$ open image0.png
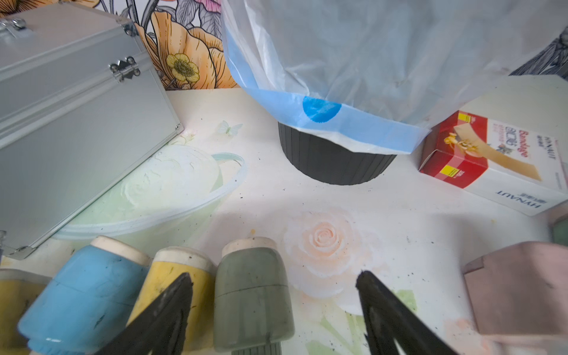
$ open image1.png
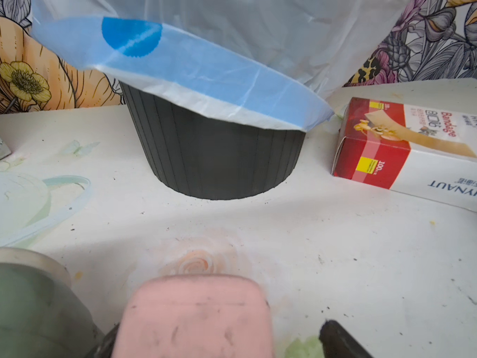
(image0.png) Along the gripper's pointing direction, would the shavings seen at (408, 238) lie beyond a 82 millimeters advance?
Yes.
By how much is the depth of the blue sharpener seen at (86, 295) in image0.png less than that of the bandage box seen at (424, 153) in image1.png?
67 millimeters.
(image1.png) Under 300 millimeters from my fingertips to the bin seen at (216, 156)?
Yes.
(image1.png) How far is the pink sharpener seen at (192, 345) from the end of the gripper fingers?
28 millimeters.
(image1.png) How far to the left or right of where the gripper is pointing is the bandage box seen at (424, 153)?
172 millimeters right.
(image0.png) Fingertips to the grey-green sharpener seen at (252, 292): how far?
51 millimeters.
